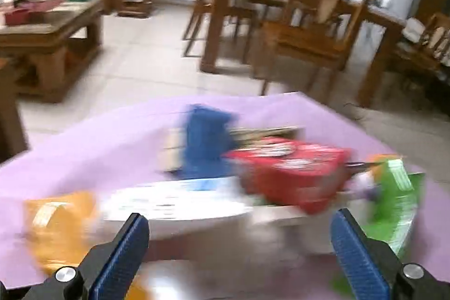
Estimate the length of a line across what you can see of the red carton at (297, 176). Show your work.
Real size ≈ 7.9 cm
Endpoints: (235, 165), (343, 184)
Apparent size = √((343 − 235)² + (184 − 165)²) = 110 px
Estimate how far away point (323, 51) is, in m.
1.557
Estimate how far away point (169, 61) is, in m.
2.108
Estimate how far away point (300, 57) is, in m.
1.580
